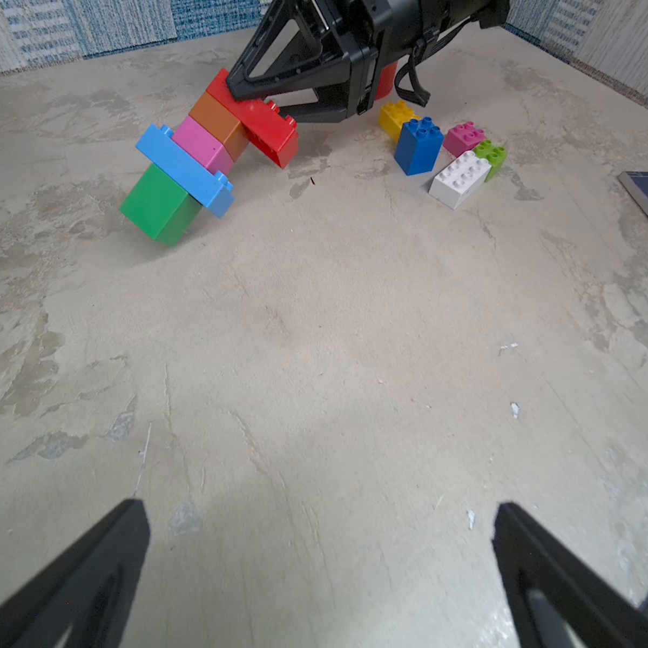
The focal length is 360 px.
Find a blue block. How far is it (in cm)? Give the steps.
Pixel: (422, 136)
Opposite edges: (399, 139), (438, 153)
Apparent size = sqrt((438 - 399)^2 + (153 - 139)^2) = 41 px
Physical size: about 4.2 cm
Depth = focal length * physical size / apparent size = 360 * 4.2 / 41 = 36.9 cm
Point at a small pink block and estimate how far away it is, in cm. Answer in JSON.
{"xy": [195, 140], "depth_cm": 24.8}
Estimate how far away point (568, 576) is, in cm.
7.1
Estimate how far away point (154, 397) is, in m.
0.236
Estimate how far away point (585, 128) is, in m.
0.464
